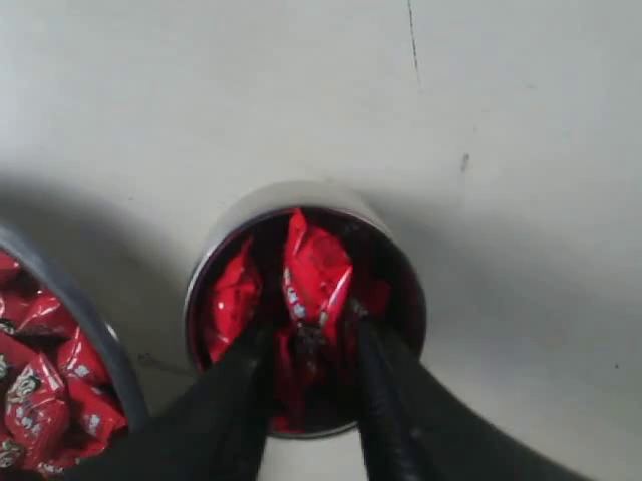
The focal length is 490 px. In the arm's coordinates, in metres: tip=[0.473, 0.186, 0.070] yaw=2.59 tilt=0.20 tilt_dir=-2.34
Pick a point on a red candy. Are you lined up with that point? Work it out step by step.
Red candy: at (78, 360)
Where the gripper would land: (315, 336)
Offset right in the image ≈ -0.088 m
Offset up in the image ≈ -0.036 m
Image right, in the arm's axes = (cos(yaw), sin(yaw)) = (cos(2.59), sin(2.59)) = (-0.852, 0.524)
Image up, in the arm's axes = (-sin(yaw), cos(yaw)) = (-0.524, -0.852)
Move = offset right · image right + offset up · image up = -0.088 · (-0.852, 0.524) + (-0.036) · (-0.524, -0.852) = (0.094, -0.015) m
Target = tip + move = (0.473, 0.186) + (0.094, -0.015) = (0.567, 0.171) m
Distance to move = √(0.094² + (-0.015)²) = 0.095 m
Lined up (within 0.02 m)? 0.095 ≥ 0.02, so no
